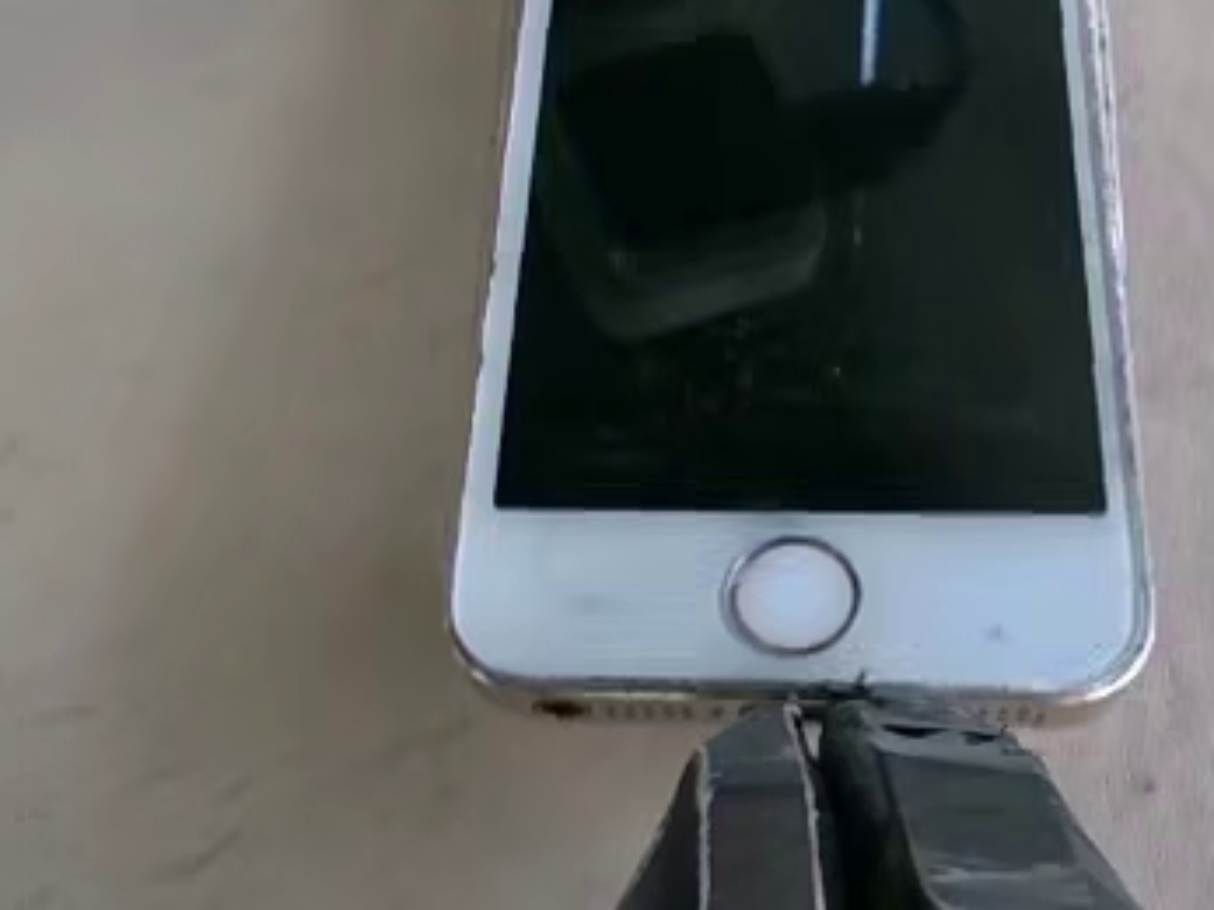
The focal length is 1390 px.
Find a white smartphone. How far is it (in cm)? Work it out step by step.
Location: (802, 432)
Opposite edges: (495, 257), (1121, 257)
Span in pixels = 1121 - 495 = 626 px
True span: about 5.6 cm
Distance from the camera = focal length * true span / span in pixels = 1390 * 5.6 / 626 = 12.4 cm
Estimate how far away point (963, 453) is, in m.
0.12
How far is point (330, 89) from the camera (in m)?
0.16
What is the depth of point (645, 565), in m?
0.12
